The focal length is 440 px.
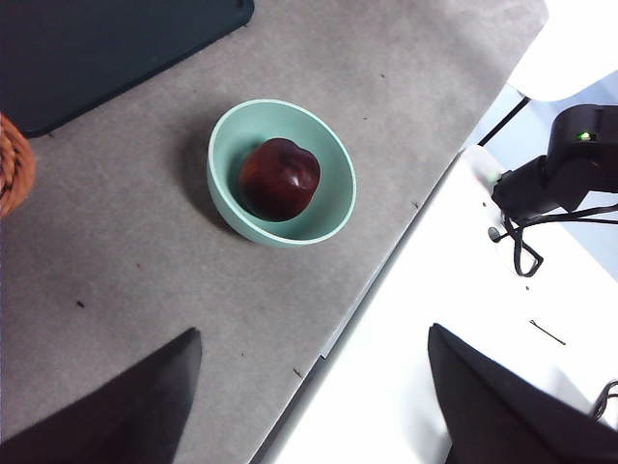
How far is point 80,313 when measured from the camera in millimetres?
280

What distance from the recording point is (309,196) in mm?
338

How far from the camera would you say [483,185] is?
53.3 centimetres

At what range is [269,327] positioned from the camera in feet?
1.106

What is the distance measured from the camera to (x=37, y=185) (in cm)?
29.2

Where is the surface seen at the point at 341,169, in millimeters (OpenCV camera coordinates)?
(21, -53, 368)

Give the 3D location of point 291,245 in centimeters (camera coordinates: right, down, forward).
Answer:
(-1.8, 0.9, 31.8)

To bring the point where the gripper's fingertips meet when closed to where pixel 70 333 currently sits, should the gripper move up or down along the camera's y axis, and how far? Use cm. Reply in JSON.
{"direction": "down", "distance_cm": 3.3}

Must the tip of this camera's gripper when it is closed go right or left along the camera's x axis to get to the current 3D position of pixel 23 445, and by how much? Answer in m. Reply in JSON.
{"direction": "left", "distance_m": 0.048}

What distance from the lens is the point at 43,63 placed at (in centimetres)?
31.7

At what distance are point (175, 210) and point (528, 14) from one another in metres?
0.722

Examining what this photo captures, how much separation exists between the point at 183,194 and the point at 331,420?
0.208m

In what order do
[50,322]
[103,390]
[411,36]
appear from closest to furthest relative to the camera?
1. [103,390]
2. [50,322]
3. [411,36]

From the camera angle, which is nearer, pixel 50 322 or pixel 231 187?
pixel 50 322

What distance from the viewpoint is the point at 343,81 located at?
471mm

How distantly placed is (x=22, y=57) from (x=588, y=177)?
0.486 metres

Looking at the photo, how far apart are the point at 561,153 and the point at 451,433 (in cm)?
40.9

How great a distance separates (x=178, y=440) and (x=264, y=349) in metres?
0.225

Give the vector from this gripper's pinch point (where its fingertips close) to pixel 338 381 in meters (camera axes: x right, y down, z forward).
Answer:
(0.017, 0.089, 0.227)

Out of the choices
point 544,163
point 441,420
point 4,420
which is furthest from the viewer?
point 544,163

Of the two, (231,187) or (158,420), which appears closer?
(158,420)

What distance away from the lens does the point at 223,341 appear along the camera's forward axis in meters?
0.317

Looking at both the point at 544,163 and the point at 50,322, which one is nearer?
the point at 50,322

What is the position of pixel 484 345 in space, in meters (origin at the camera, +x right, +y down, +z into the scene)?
(0.168, 0.113, 0.441)

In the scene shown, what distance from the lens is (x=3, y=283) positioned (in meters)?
0.265

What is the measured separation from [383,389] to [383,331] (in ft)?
0.159

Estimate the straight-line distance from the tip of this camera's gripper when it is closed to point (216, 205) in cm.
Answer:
21.5
